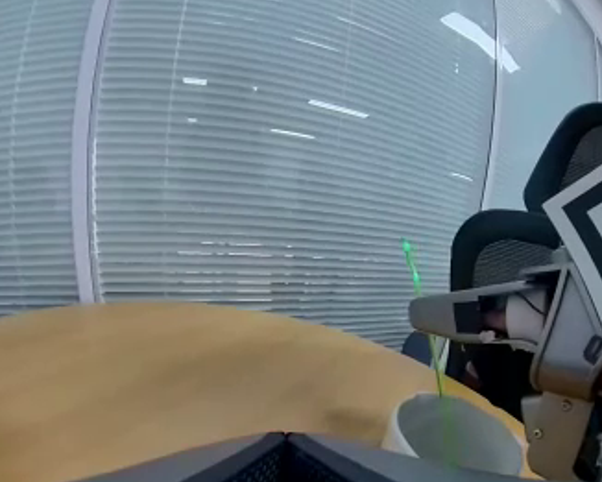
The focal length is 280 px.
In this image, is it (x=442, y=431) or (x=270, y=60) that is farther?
(x=270, y=60)

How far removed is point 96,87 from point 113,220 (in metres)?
0.28

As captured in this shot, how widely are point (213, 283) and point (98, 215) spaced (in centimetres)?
29.5

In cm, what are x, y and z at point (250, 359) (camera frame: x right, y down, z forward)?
(-7.6, 17.3, 38.1)

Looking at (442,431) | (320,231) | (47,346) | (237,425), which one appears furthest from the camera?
(320,231)

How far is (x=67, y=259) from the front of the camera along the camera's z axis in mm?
495

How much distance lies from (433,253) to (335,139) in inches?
18.06

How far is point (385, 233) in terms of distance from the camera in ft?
2.48

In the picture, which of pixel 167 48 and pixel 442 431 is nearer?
pixel 442 431

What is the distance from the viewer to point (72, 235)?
495 millimetres

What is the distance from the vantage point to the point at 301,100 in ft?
2.06

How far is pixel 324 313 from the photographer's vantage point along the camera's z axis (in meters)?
0.73

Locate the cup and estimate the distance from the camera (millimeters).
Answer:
(460, 434), 185 millimeters

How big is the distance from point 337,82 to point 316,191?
0.27 metres

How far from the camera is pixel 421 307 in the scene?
0.583ft

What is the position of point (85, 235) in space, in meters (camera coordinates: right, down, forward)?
(-0.449, -0.028, 0.503)

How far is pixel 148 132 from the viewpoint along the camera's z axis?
53.4 cm

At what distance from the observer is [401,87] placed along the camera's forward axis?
0.70 metres
